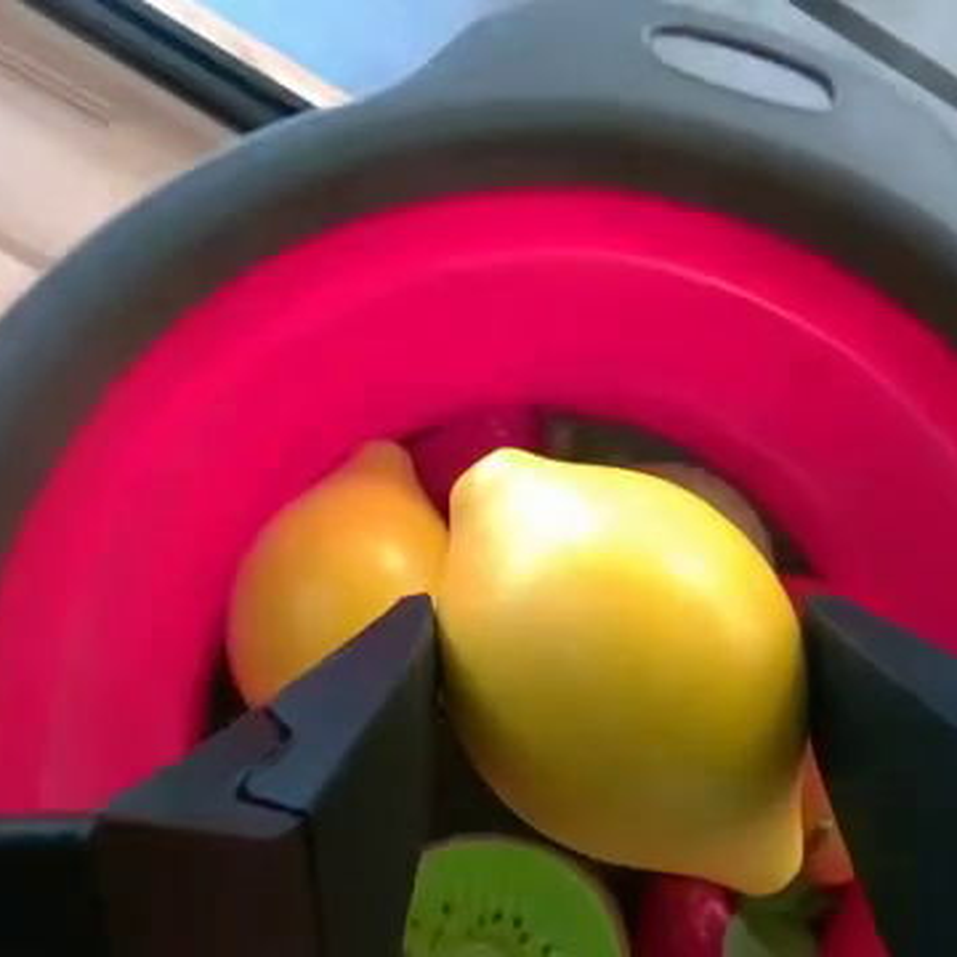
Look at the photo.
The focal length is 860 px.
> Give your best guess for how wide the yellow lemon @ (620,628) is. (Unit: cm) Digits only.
4.0
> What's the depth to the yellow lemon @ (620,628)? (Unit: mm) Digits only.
88
